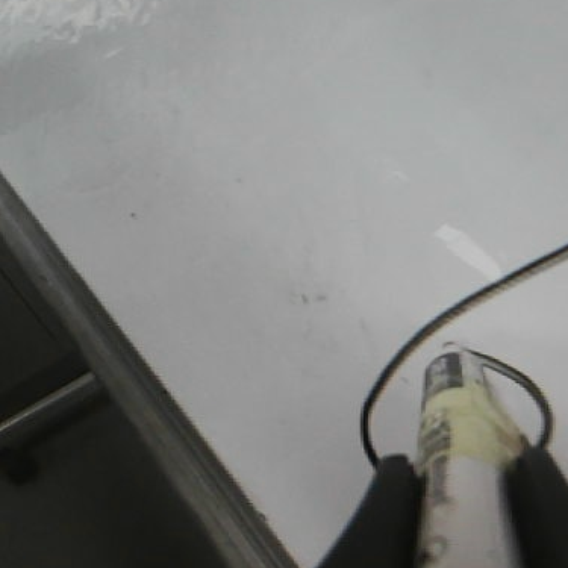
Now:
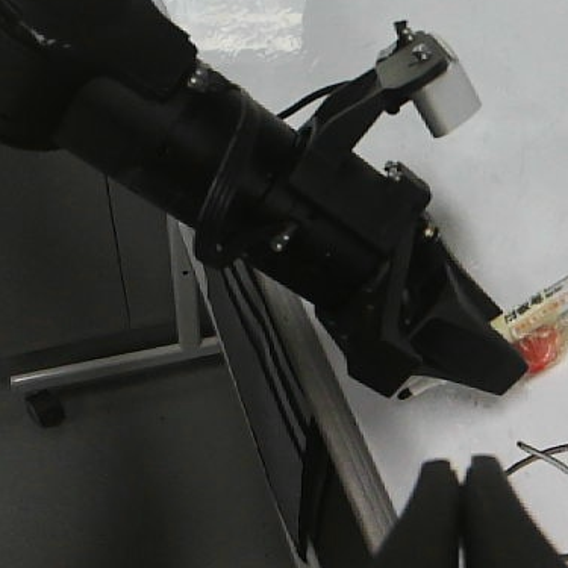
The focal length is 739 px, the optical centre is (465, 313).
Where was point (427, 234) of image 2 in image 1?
moved
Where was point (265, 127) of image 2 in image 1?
moved
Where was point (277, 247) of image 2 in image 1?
moved
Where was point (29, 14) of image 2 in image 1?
moved
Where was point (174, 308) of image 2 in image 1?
hidden
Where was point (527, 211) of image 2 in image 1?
out of view
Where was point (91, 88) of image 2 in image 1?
moved
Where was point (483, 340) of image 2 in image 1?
moved
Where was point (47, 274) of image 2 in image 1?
out of view
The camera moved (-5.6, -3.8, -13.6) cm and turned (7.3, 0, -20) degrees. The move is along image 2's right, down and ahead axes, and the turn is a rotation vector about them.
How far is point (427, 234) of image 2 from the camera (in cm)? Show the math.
Same point in image 1: it moved, so can't triangulate
Depth by eye: about 31.0 cm
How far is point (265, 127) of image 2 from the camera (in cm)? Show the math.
Same point in image 1: it moved, so can't triangulate
Depth by eye: about 28.1 cm
